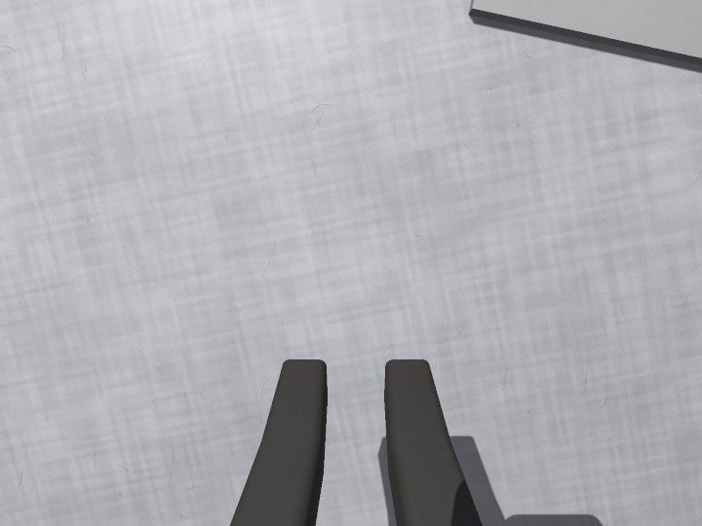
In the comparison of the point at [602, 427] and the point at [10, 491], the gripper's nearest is the point at [602, 427].
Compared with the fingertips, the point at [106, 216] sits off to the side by 0.095 meters to the left.
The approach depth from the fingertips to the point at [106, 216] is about 0.093 meters.
